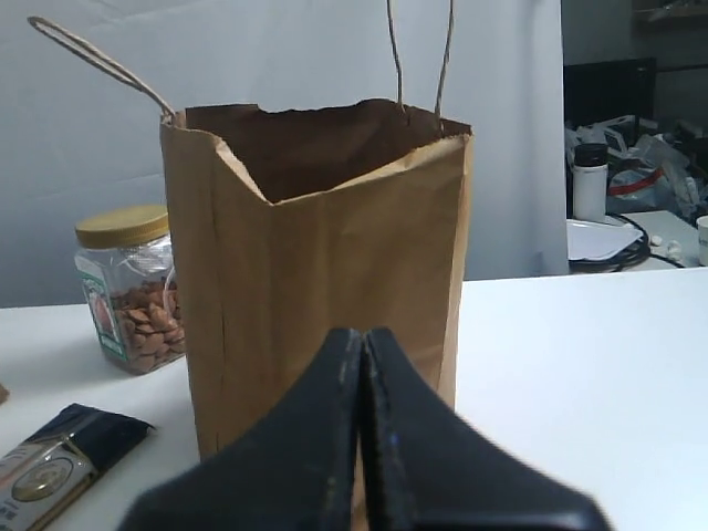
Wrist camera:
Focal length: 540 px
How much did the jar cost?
Can't tell from the photo.
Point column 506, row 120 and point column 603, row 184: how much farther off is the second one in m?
0.526 metres.
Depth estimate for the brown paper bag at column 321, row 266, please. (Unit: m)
0.273 metres.
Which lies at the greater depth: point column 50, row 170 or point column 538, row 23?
Point column 50, row 170.
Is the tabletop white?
Yes, the tabletop is white.
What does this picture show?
A robot gripper points toward an open brown paper bag on a white table, with a jar of nuts and a dark-and-light package to its left and some clutter in the background.
